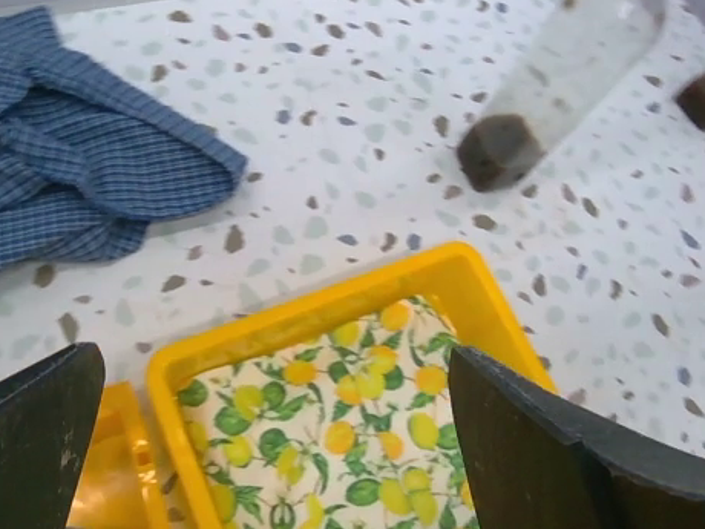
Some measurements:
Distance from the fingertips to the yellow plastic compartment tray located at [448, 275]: 31 centimeters.
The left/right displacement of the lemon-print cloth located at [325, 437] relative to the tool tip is 2 centimeters right.
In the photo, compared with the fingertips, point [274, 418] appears lower.
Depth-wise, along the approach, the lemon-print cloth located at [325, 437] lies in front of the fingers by 9 centimeters.
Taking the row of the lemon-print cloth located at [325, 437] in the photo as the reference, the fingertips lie above it.
